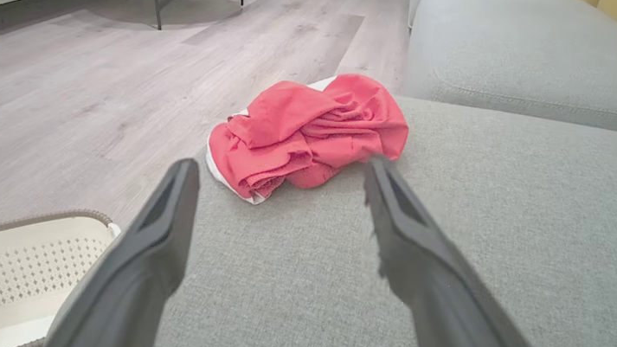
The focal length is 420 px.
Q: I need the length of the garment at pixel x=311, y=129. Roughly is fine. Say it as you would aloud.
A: nineteen centimetres
